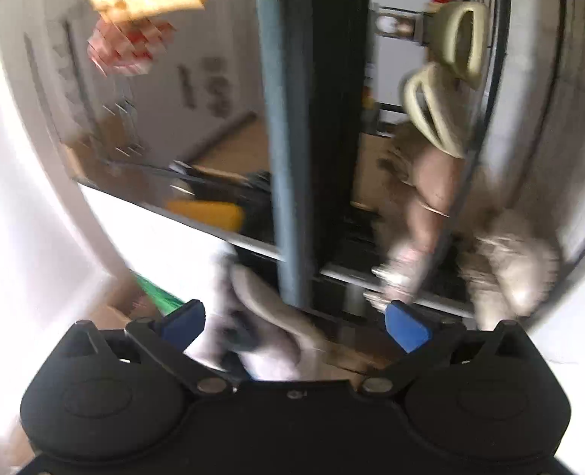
Q1. What is the depth value of the spot at pixel (512, 147) (cm)? Roughly is fine. Just the number.
A1. 59

Q2. Work out which of the spot at pixel (254, 194) and the spot at pixel (200, 439) is closer to the camera.
A2. spot at pixel (200, 439)

Q3. How far does the spot at pixel (254, 255) lie from the point of view of this shot (cm)? Roughly is fine. Just the number.
A3. 80

Q4. Determine the distance from the spot at pixel (200, 439) to the spot at pixel (222, 274). (in cm) Roughly is fine. Just the number.
A4. 74

